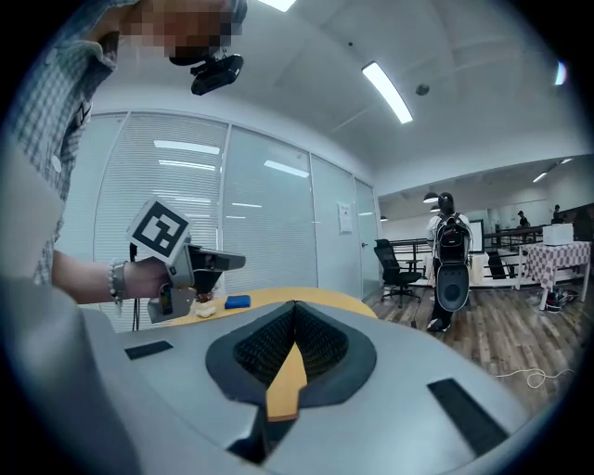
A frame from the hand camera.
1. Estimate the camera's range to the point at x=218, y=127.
around 108.0 centimetres
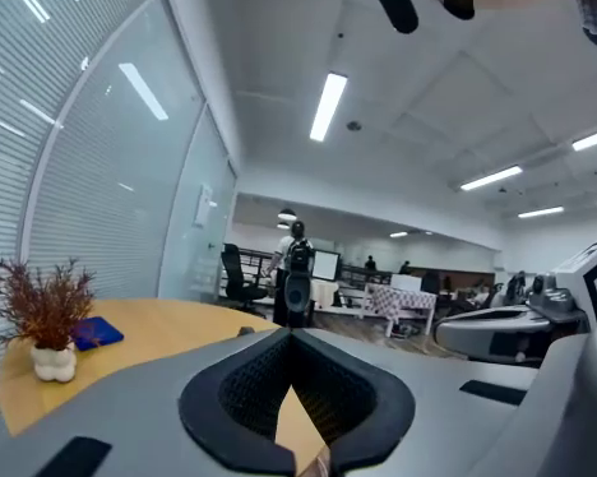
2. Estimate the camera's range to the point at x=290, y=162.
around 367.6 centimetres
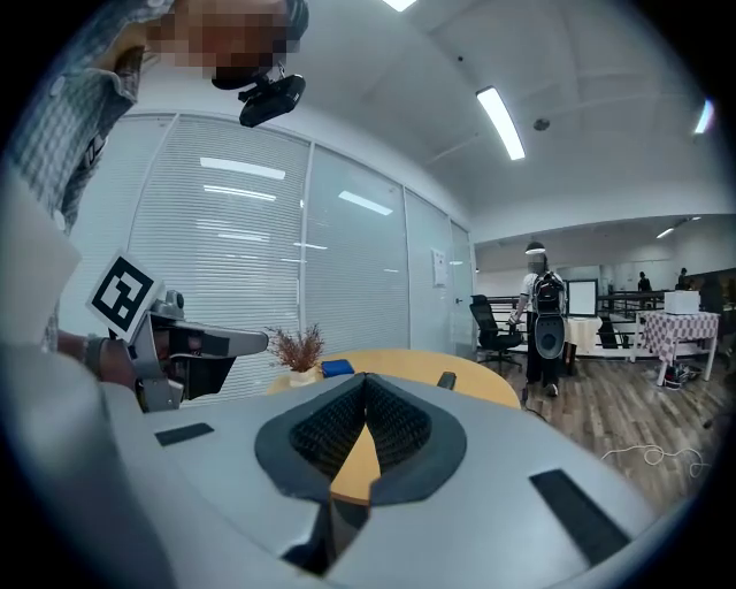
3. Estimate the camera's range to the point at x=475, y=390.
around 53.5 centimetres
